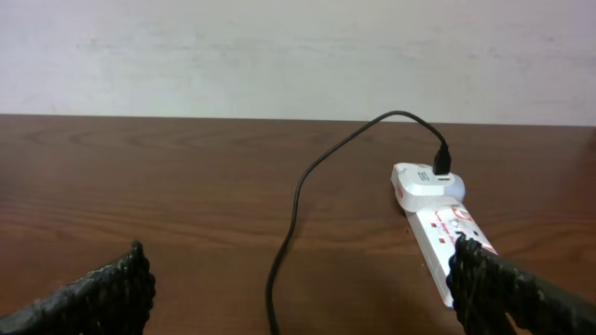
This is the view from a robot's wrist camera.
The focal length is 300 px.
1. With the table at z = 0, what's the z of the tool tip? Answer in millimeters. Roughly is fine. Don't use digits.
One hundred sixty-three millimetres.
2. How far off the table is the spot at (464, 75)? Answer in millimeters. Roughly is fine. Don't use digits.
Ninety millimetres.
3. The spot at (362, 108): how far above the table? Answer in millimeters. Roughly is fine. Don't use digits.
Twenty-four millimetres.
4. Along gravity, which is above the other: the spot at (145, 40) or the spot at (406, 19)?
The spot at (406, 19).
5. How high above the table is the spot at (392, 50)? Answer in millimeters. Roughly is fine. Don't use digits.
One hundred thirty-five millimetres.
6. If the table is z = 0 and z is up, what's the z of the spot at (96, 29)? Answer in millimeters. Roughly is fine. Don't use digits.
One hundred seventy-three millimetres.
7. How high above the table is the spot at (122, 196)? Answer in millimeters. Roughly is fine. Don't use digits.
Zero millimetres.
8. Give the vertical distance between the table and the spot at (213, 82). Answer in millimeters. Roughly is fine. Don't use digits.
Seventy-five millimetres.
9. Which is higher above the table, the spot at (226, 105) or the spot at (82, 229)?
The spot at (226, 105).
